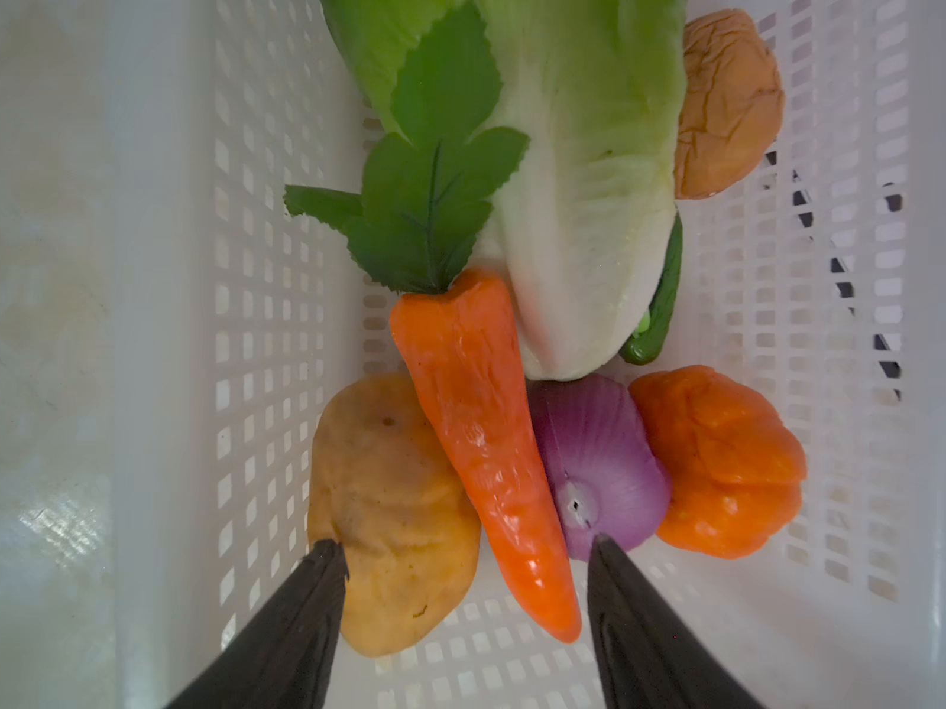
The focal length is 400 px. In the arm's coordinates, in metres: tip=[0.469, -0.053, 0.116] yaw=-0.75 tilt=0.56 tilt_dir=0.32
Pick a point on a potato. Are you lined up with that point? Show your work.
Potato: pixel (390, 503)
Spot straight below the gripper: (426, 508)
Offset right in the image ≈ -0.011 m
Offset up in the image ≈ 0.002 m
Image right, in the arm's axes = (cos(yaw), sin(yaw)) = (cos(-0.75), sin(-0.75)) = (0.732, -0.682)
Image up, in the arm's axes = (-sin(yaw), cos(yaw)) = (0.682, 0.732)
Move = offset right × image right + offset up × image up = -0.011 × (0.732, -0.682) + 0.002 × (0.682, 0.732) = (-0.007, 0.009) m
Goal = tip + move = (0.469, -0.053) + (-0.007, 0.009) = (0.462, -0.044) m
Length of the move = √((-0.007)² + 0.009²) = 0.011 m
Lined up (within 0.02 m)? 0.011 < 0.02, so yes
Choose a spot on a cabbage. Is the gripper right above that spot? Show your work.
Cabbage: pixel (591, 60)
Spot straight below the gripper: (426, 508)
Offset right in the image ≈ 0.038 m
Offset up in the image ≈ 0.122 m
Image right, in the arm's axes = (cos(yaw), sin(yaw)) = (cos(-0.75), sin(-0.75)) = (0.732, -0.682)
Image up, in the arm's axes = (-sin(yaw), cos(yaw)) = (0.682, 0.732)
Move = offset right × image right + offset up × image up = 0.038 × (0.732, -0.682) + 0.122 × (0.682, 0.732) = (0.111, 0.063) m
Goal = tip + move = (0.469, -0.053) + (0.111, 0.063) = (0.580, 0.010) m
Length of the move = √(0.111² + 0.063²) = 0.128 m
Lined up (within 0.02 m)? 0.128 ≥ 0.02, so no
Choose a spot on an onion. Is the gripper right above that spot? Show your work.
Onion: pixel (611, 483)
Spot straight below the gripper: (426, 508)
Offset right in the image ≈ 0.070 m
Offset up in the image ≈ 0.001 m
Image right, in the arm's axes = (cos(yaw), sin(yaw)) = (cos(-0.75), sin(-0.75)) = (0.732, -0.682)
Image up, in the arm's axes = (-sin(yaw), cos(yaw)) = (0.682, 0.732)
Move = offset right × image right + offset up × image up = 0.070 × (0.732, -0.682) + 0.001 × (0.682, 0.732) = (0.052, -0.047) m
Goal = tip + move = (0.469, -0.053) + (0.052, -0.047) = (0.521, -0.100) m
Length of the move = √(0.052² + (-0.047)²) = 0.070 m
Lined up (within 0.02 m)? 0.070 ≥ 0.02, so no
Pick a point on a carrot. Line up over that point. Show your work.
Carrot: pixel (453, 331)
Spot straight below the gripper: (426, 508)
Offset right in the image ≈ 0.003 m
Offset up in the image ≈ 0.052 m
Image right, in the arm's axes = (cos(yaw), sin(yaw)) = (cos(-0.75), sin(-0.75)) = (0.732, -0.682)
Image up, in the arm's axes = (-sin(yaw), cos(yaw)) = (0.682, 0.732)
Move = offset right × image right + offset up × image up = 0.003 × (0.732, -0.682) + 0.052 × (0.682, 0.732) = (0.038, 0.036) m
Goal = tip + move = (0.469, -0.053) + (0.038, 0.036) = (0.507, -0.017) m
Length of the move = √(0.038² + 0.036²) = 0.052 m
Already lined up (within 0.02 m)? 0.052 ≥ 0.02, so no
